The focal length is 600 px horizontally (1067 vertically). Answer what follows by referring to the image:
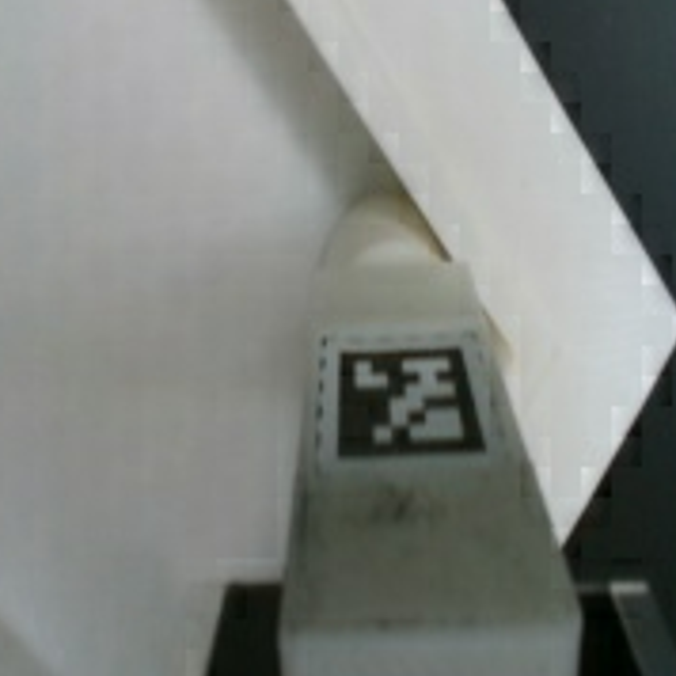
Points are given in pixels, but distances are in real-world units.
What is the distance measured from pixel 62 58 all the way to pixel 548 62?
4.41 inches

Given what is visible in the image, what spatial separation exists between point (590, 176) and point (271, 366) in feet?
0.260

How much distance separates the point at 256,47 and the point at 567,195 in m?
0.071

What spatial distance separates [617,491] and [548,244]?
6.6 centimetres

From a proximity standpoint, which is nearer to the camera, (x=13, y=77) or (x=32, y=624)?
(x=13, y=77)

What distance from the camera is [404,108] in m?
0.115

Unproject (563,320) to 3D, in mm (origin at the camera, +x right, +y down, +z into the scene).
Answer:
(47, -2, 123)

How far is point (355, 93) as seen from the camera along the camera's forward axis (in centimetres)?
11.4

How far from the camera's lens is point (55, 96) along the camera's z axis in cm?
13.9

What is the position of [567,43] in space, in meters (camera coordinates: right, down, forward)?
(0.055, -0.040, 0.140)

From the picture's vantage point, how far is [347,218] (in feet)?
0.463

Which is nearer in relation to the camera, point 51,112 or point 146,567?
point 51,112

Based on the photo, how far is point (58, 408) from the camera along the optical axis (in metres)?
0.155

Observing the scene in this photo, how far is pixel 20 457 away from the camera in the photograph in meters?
0.157

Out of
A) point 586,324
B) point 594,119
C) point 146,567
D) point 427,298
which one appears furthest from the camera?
point 146,567

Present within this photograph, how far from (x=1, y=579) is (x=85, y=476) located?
0.029m

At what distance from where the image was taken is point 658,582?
0.558 ft

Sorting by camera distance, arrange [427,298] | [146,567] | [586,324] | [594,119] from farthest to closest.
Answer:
[146,567] > [594,119] > [586,324] > [427,298]

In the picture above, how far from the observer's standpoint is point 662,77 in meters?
0.142

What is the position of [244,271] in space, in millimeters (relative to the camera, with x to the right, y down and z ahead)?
(-23, -9, 148)

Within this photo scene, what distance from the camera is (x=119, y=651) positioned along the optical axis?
0.555 feet

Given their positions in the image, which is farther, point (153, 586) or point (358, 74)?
point (153, 586)
